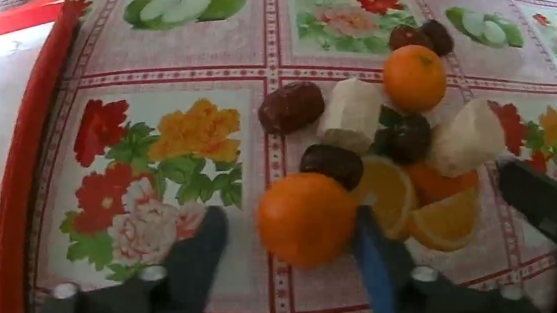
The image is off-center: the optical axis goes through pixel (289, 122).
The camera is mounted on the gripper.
quick one: x, y, z of the pale peeled chunk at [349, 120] from the camera in centimeters? axes x right, y down, z forward.
=> 2.6, -0.5, 12.7
